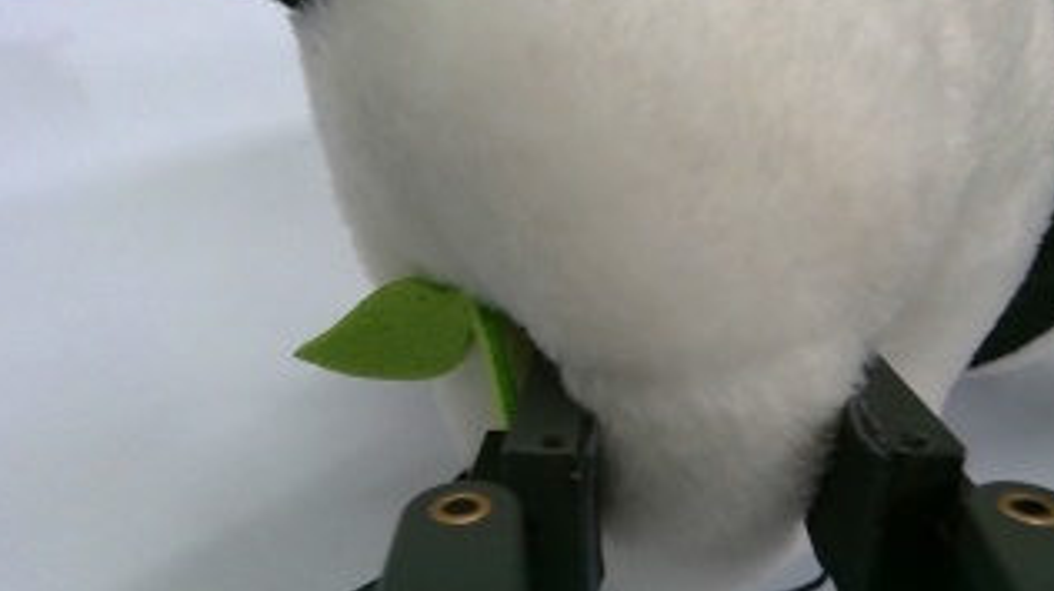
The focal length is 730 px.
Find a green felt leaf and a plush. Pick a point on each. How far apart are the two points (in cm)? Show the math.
Green felt leaf: pixel (405, 338), depth ≈ 9.5 cm
Plush: pixel (772, 168), depth ≈ 9.0 cm
Offset in the image plane ≈ 5.2 cm
Depth offset = 9.5 − 9.0 = 0.5 cm
Total distance = √(offset in the image plane² + depth offset²) = √(5.2² + 0.5²) = 5.2 cm
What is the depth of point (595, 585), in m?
0.09
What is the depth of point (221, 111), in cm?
20.6
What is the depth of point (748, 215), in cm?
9.1
